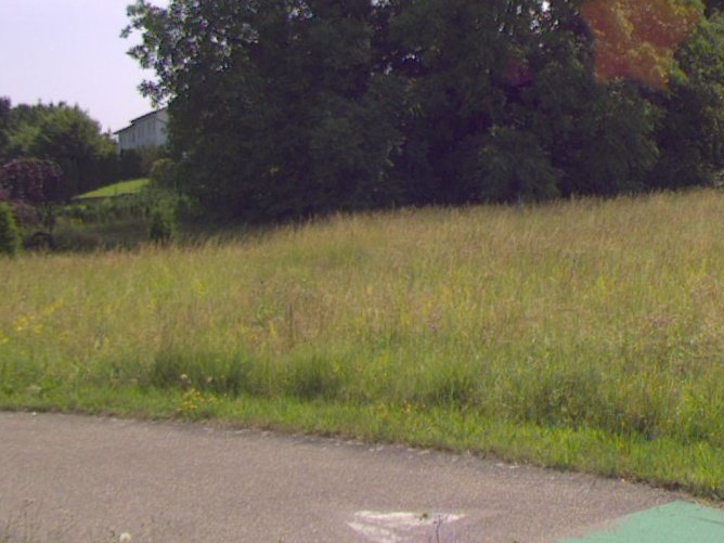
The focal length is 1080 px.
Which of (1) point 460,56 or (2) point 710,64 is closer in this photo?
(1) point 460,56

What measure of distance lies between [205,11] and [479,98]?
43.4 ft

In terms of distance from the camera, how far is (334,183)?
1784 inches

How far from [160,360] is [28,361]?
1.40 m

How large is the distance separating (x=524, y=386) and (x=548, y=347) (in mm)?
980

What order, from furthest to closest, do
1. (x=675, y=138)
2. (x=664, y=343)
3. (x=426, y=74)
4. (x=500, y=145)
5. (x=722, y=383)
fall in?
(x=675, y=138) > (x=426, y=74) > (x=500, y=145) > (x=664, y=343) > (x=722, y=383)

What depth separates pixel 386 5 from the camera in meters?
51.1

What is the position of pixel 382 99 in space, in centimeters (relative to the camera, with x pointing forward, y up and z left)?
(4334, 671, -88)

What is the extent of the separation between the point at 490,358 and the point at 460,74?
120ft

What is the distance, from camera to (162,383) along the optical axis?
31.5 feet

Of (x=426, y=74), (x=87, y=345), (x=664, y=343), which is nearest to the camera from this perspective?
(x=664, y=343)

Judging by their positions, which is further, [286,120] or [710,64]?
[710,64]

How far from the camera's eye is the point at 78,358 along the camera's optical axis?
11476 millimetres

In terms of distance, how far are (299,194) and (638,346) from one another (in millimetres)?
39191

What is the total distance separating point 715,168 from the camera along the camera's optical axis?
55.8 metres

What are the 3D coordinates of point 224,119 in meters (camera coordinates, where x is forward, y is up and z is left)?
(49.01, 6.62, 6.09)

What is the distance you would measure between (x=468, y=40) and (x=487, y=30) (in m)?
0.90

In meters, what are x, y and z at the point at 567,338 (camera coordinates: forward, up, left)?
(8.82, -0.53, -1.71)

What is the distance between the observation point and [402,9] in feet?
149

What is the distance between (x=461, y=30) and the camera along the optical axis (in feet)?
144

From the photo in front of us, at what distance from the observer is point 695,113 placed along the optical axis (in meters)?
55.6

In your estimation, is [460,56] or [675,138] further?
[675,138]

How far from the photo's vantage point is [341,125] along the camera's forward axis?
43.3 meters
